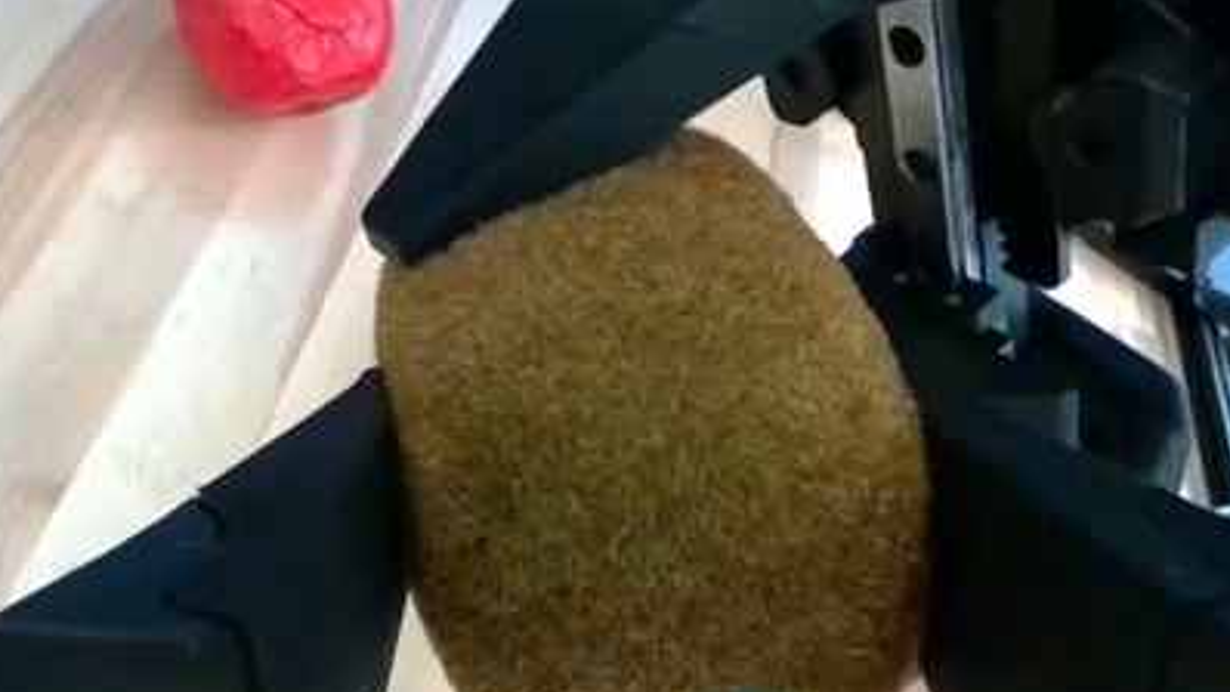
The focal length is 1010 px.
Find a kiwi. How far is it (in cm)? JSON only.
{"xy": [665, 458], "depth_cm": 8.4}
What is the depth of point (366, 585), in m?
0.084
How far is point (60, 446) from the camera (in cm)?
30.1
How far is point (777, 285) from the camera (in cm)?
9.0
